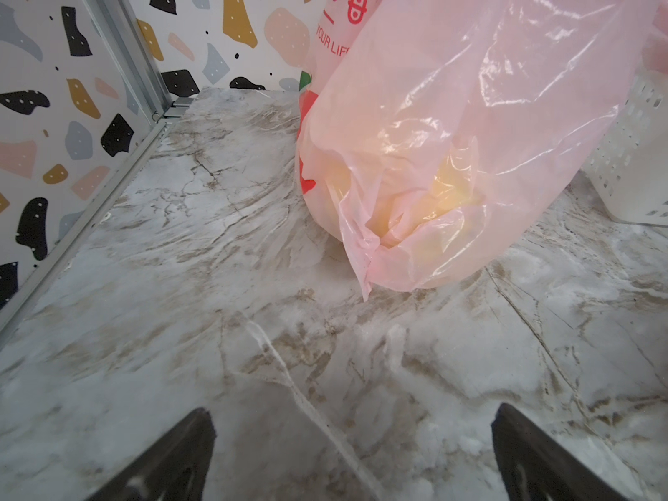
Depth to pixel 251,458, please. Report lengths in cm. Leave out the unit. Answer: 14.2
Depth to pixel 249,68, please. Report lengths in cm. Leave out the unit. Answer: 40.1
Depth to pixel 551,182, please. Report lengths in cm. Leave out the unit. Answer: 14.1
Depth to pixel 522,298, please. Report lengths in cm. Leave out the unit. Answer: 19.0
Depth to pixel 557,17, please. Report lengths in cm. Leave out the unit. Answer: 10.9
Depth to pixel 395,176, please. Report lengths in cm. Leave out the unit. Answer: 12.3
